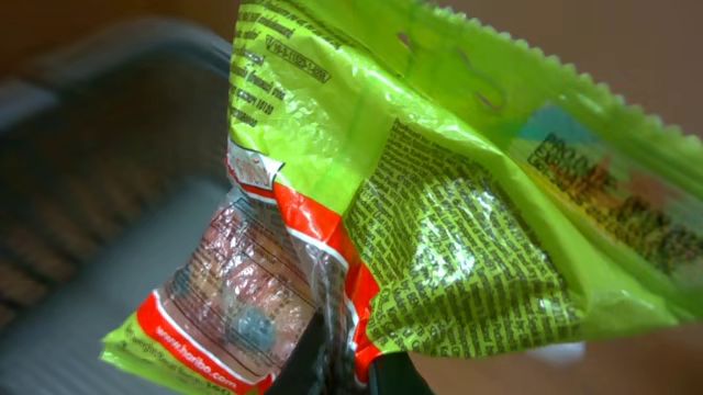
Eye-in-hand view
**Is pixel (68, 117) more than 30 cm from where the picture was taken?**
Yes.

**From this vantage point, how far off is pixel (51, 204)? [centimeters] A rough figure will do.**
The camera is 40 cm from pixel (51, 204).

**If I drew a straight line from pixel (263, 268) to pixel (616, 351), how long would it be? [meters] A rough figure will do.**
Somewhere around 0.84 m.

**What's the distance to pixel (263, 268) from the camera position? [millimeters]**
That's 115 mm.

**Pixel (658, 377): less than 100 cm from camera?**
Yes.

